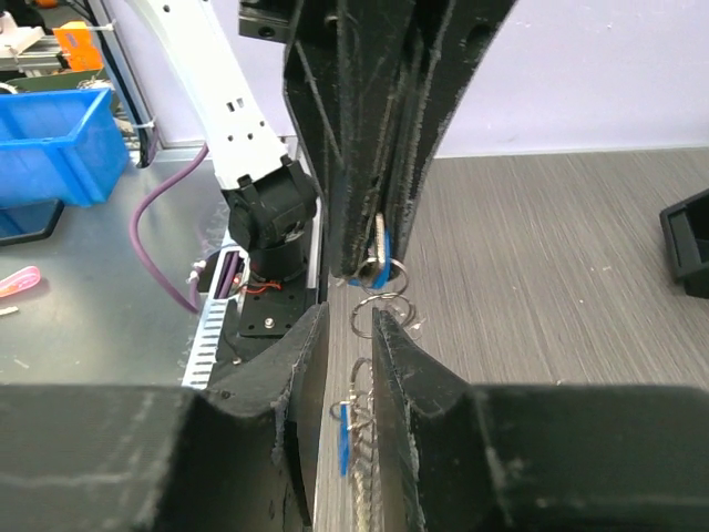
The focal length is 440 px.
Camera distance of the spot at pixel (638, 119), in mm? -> about 714 millimetres
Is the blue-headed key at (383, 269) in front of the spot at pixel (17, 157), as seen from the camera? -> yes
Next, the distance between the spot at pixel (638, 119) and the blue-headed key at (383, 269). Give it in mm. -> about 775 millimetres
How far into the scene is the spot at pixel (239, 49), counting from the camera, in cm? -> about 64.0 centimetres
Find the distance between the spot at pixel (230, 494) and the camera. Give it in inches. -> about 1.9 inches
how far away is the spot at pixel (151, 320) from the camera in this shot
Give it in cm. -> about 48.7 centimetres
